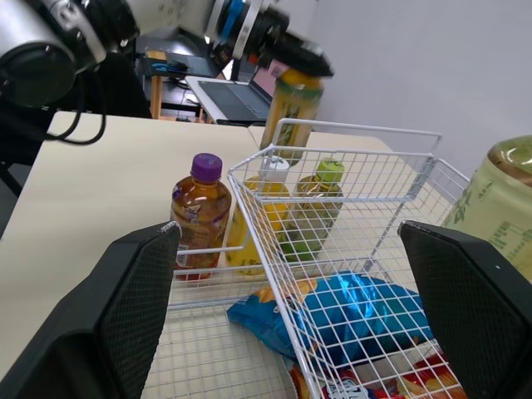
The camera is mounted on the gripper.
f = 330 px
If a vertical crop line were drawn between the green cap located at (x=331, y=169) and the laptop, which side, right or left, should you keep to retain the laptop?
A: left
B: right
A: left
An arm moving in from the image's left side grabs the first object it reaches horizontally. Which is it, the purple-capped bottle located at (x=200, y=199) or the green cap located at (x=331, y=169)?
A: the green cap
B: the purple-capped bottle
B: the purple-capped bottle
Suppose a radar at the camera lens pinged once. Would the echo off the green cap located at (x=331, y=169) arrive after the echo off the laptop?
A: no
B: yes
A: no
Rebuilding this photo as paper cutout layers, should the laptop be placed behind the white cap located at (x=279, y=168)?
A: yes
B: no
A: yes
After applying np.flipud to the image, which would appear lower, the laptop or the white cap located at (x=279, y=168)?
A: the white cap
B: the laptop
B: the laptop
